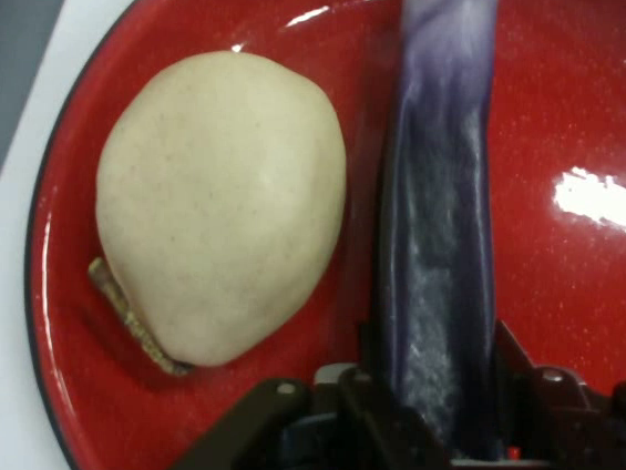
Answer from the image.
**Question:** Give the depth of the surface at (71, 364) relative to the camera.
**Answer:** about 205mm

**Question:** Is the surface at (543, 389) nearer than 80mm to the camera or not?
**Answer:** no

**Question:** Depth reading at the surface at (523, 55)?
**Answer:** about 234mm

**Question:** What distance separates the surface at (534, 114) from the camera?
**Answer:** about 230mm

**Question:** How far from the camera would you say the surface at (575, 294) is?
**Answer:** about 220mm

